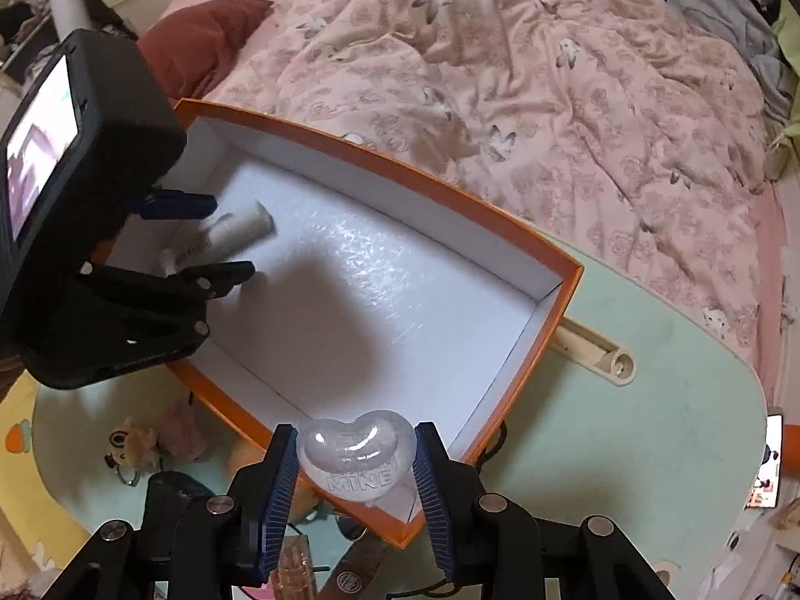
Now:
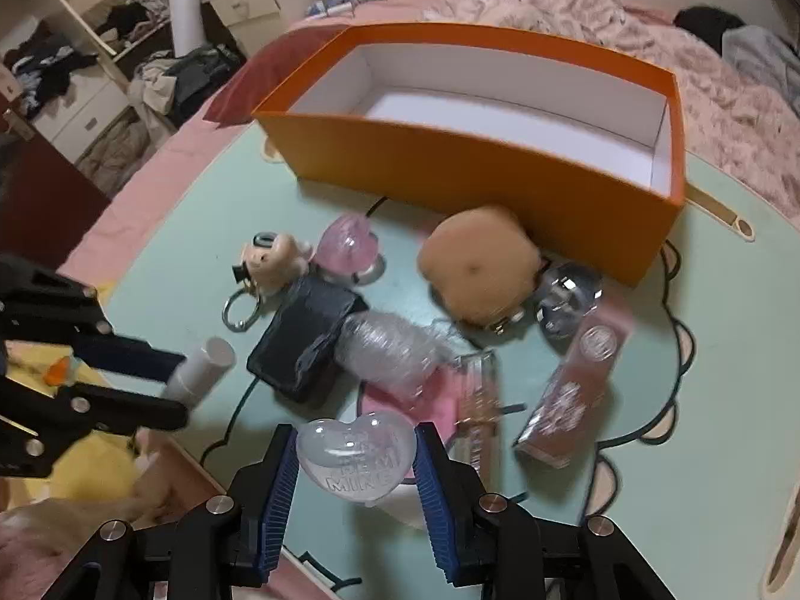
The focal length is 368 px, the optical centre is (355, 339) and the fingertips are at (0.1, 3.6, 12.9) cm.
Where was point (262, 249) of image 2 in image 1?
[117, 448]
